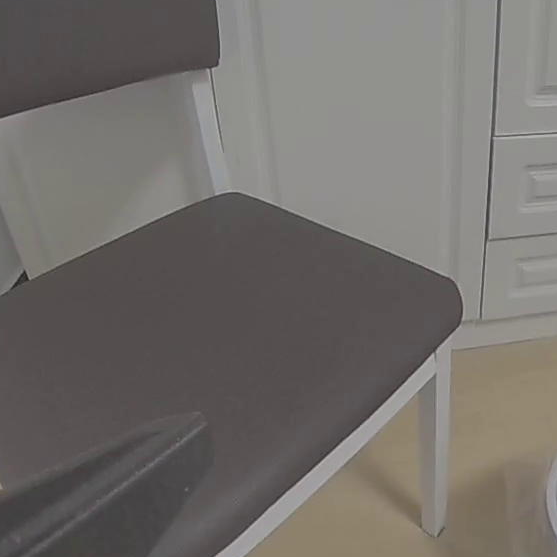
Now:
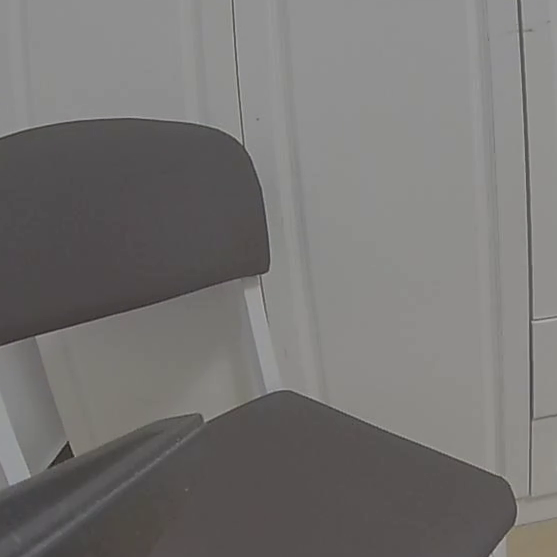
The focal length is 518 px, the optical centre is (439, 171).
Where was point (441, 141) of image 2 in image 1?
out of view
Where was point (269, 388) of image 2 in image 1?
[218, 189]
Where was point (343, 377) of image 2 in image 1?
[297, 184]
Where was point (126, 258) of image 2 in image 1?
[64, 43]
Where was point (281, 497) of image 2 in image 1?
[221, 290]
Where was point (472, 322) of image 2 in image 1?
[432, 133]
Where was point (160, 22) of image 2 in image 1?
out of view
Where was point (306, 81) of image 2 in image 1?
out of view
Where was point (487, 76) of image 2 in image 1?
out of view
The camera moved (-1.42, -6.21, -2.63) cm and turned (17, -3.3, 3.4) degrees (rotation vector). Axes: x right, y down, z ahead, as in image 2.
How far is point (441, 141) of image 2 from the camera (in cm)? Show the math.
Match in image 1: out of view, so can't triangulate
Depth ≈ 73.0 cm
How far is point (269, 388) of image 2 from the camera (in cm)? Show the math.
Match in image 1: (218, 189)
Lens distortion: too large to triangulate
Depth ≈ 64.5 cm
